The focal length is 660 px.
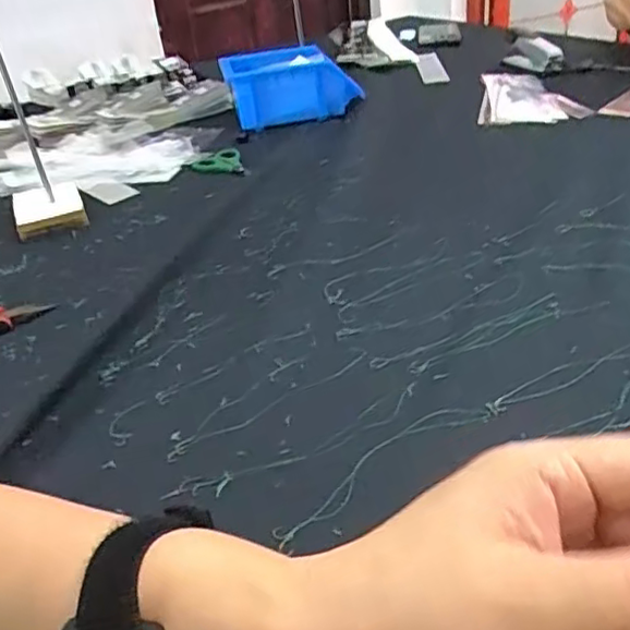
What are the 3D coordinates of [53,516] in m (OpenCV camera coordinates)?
(-0.105, 0.081, 0.266)

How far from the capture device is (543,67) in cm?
99.9

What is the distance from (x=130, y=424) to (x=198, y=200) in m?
0.336

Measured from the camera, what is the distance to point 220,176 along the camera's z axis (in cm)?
78.5

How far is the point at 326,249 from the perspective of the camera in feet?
1.904

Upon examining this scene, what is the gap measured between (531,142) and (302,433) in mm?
556

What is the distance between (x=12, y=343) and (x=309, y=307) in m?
0.231

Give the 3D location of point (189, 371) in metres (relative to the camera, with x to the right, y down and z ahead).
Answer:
(-0.088, 0.039, 0.465)

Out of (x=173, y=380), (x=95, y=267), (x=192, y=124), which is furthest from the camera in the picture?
(x=192, y=124)

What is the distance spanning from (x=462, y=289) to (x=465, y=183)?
211 millimetres

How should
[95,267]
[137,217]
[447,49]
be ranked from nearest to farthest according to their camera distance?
[95,267] → [137,217] → [447,49]

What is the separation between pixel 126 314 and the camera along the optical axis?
53.3 cm

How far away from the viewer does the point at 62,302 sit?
558 millimetres

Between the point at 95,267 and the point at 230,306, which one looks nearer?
the point at 230,306

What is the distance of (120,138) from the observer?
918mm

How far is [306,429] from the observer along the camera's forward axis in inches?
15.85

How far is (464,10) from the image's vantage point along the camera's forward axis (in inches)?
96.64

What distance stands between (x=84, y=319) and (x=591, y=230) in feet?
1.420

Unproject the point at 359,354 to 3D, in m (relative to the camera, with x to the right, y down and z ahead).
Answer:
(0.031, 0.028, 0.462)

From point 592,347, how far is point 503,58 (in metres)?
0.742

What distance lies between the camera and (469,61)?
3.528ft

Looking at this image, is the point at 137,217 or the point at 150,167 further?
the point at 150,167

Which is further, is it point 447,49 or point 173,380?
point 447,49
